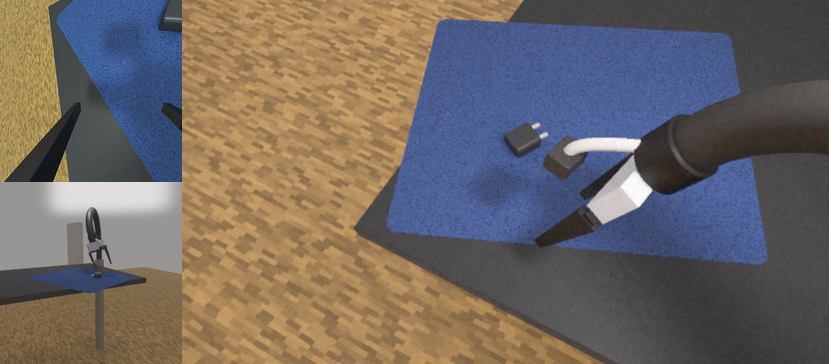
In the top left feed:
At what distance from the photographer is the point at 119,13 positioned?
0.157m

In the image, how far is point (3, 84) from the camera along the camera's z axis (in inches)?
74.97

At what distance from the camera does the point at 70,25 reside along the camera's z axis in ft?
0.654

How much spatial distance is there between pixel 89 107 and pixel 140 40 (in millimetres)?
151

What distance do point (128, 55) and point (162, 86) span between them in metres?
0.075

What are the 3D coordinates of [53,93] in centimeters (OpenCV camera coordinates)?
(-55.4, 4.6, 141.4)

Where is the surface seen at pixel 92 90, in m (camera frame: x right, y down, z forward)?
(0.004, 0.000, 0.169)

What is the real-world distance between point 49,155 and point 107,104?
11.7 cm

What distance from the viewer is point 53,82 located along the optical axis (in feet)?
4.706

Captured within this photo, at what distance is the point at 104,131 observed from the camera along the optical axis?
154mm

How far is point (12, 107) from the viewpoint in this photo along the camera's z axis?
1.752m

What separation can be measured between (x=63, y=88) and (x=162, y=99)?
184 mm

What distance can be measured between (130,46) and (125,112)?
117 millimetres

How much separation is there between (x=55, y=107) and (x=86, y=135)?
4.387 feet

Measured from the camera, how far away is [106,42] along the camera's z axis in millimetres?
164

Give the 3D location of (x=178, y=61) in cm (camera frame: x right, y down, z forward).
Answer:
(13.5, -4.5, 11.6)

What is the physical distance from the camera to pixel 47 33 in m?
1.566

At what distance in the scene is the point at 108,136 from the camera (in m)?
0.150
